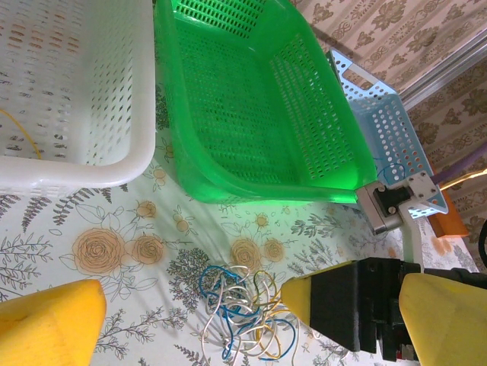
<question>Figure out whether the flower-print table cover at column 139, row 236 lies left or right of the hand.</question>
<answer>left</answer>
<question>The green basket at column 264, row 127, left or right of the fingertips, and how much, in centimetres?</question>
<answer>2.4 centimetres right</answer>
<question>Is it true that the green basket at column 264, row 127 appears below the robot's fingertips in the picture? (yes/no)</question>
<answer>no</answer>
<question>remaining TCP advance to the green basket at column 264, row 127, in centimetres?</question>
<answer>36.7 centimetres</answer>
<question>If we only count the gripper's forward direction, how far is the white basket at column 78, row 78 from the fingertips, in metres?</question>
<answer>0.255 metres</answer>
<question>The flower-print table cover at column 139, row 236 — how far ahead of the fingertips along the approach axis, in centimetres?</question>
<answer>15.3 centimetres</answer>
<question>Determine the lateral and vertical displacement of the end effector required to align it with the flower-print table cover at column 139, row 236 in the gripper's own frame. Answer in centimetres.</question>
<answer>10.0 centimetres left, 9.0 centimetres down</answer>
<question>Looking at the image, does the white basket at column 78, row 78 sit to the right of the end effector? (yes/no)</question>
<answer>no</answer>
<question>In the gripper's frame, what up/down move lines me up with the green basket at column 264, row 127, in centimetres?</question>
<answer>4.7 centimetres down</answer>
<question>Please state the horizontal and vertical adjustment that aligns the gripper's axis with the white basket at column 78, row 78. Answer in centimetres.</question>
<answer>17.8 centimetres left, 3.7 centimetres up</answer>
